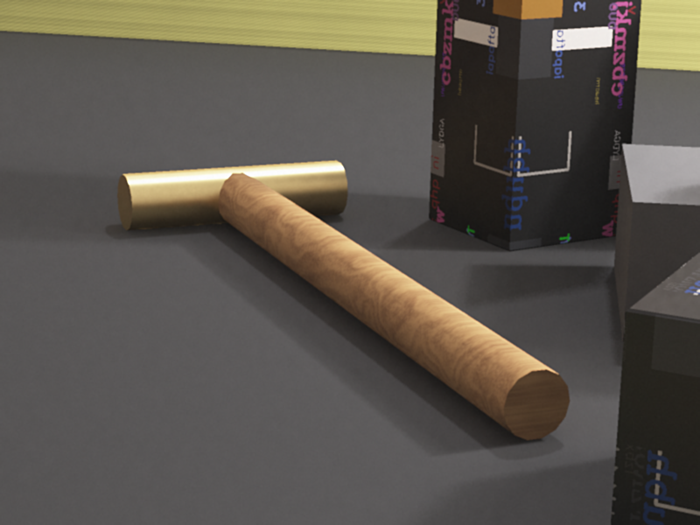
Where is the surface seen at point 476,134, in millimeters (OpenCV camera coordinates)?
(60, -61, 826)

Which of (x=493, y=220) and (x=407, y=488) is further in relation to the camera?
(x=493, y=220)

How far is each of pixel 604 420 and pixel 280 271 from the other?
21.3 cm

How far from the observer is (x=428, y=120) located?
1.122 metres

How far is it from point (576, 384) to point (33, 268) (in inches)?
10.28

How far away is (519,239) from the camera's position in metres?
0.815

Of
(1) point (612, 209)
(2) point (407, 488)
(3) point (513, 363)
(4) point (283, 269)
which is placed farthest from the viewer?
(1) point (612, 209)

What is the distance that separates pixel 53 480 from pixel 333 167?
0.355 metres

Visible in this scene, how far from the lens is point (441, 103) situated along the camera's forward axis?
33.38 inches

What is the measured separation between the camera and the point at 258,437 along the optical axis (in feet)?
1.902

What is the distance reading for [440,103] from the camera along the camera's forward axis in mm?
848

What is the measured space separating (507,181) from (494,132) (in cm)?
2.4

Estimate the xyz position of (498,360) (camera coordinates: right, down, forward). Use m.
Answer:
(0.050, 0.033, 0.588)

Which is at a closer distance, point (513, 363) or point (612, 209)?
point (513, 363)

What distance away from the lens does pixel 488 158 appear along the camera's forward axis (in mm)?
819

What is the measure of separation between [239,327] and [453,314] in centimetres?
10.3

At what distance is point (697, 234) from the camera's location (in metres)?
0.673

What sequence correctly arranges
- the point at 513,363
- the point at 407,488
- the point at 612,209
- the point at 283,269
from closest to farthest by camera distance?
1. the point at 407,488
2. the point at 513,363
3. the point at 283,269
4. the point at 612,209

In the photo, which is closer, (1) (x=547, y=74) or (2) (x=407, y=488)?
(2) (x=407, y=488)

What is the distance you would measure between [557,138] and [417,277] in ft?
0.338

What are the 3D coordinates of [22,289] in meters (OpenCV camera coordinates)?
(-0.139, 0.011, 0.737)

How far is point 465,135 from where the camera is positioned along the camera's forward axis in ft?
2.733

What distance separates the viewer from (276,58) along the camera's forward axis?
1351 mm
